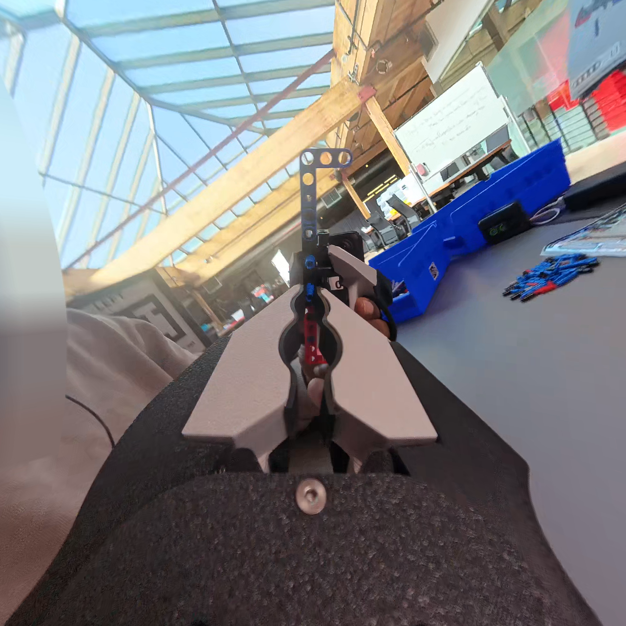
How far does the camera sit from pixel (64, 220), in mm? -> approx. 4751 mm
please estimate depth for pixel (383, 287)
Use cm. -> approx. 20.9 cm
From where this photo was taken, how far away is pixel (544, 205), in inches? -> approx. 22.9 in
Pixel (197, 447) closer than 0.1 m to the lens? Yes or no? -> yes
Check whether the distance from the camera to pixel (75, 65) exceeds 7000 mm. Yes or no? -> no
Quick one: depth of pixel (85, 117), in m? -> approx. 4.364 m
